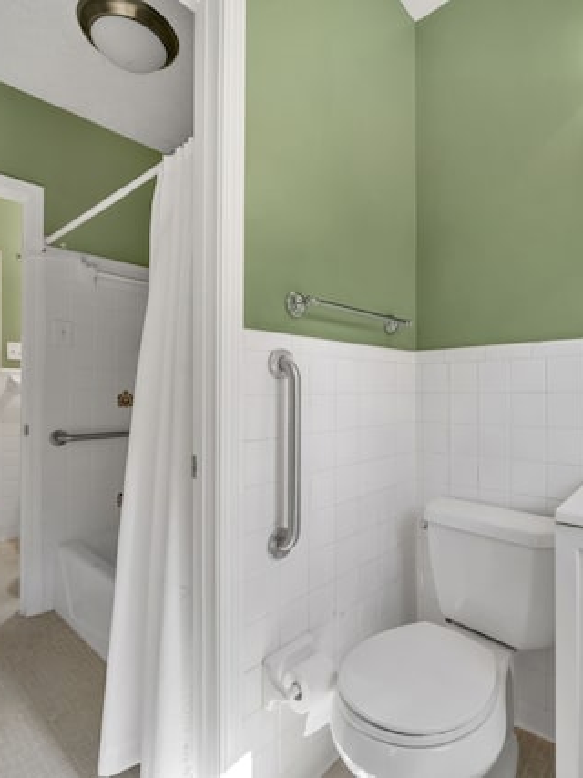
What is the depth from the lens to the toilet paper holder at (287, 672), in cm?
113.5
